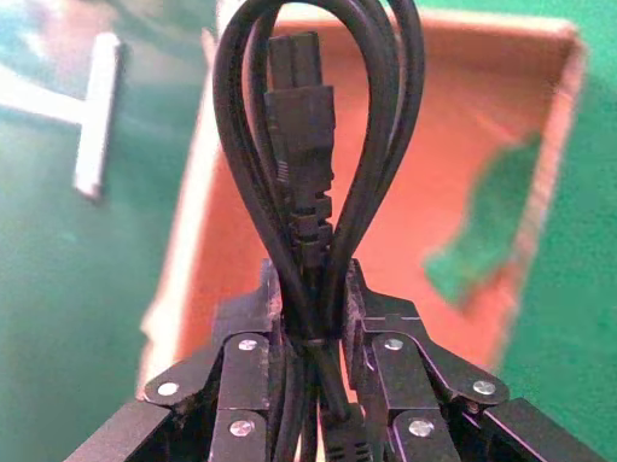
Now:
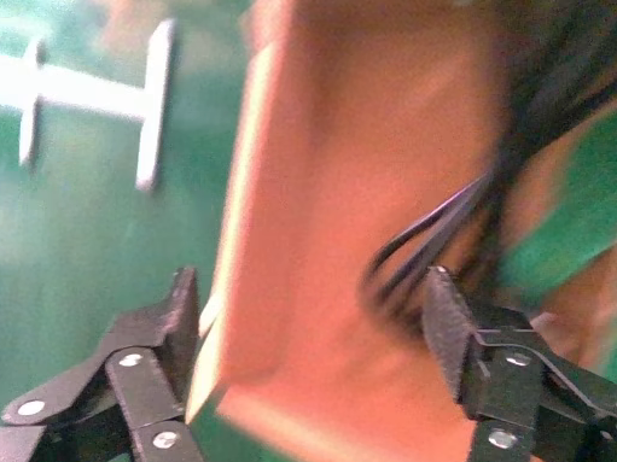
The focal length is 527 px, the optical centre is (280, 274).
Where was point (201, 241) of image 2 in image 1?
[140, 250]
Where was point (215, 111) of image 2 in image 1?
[158, 125]
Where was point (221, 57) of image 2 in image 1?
[171, 72]
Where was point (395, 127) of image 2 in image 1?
hidden
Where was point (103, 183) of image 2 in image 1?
[40, 190]
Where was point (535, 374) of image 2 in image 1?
on the gripper
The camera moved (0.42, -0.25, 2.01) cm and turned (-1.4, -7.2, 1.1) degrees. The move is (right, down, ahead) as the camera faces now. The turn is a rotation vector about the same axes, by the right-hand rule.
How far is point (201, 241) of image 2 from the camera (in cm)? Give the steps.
Same point in image 1: (140, 250)
Lens distortion: small
With the camera's turn undone = (140, 250) rotated by (1.4, 7.2, -1.1) degrees = (208, 240)
Disparity in x = 208 - 201 = 7 px, too small to triangulate
Depth ≈ 45.5 cm
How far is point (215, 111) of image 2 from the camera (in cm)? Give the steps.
Same point in image 1: (158, 125)
Lens distortion: small
With the camera's turn undone = (158, 125) rotated by (1.4, 7.2, -1.1) degrees = (223, 116)
Disparity in x = 223 - 215 = 8 px, too small to triangulate
Depth ≈ 43.1 cm
